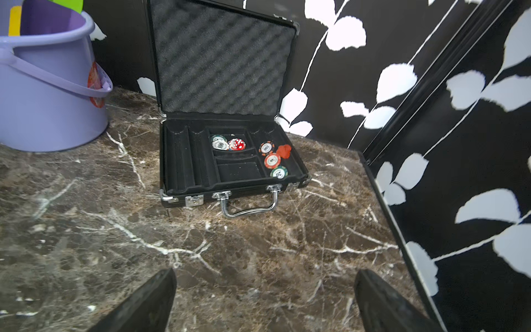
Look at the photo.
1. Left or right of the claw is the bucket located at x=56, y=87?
left
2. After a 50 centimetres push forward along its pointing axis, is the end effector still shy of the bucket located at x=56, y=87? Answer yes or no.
no
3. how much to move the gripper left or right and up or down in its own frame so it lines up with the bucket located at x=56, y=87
left 30.4 centimetres, up 6.9 centimetres
